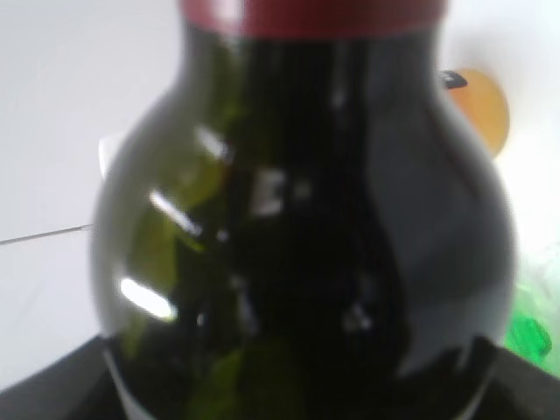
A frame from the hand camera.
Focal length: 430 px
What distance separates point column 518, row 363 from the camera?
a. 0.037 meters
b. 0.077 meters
b
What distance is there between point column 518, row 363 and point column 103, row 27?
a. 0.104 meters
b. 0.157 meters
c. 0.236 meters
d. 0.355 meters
d
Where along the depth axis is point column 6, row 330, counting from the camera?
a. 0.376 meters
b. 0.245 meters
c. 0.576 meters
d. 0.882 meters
a
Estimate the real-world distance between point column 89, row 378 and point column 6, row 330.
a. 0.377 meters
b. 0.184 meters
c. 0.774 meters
a
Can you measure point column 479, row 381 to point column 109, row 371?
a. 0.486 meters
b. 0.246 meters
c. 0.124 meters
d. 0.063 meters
d
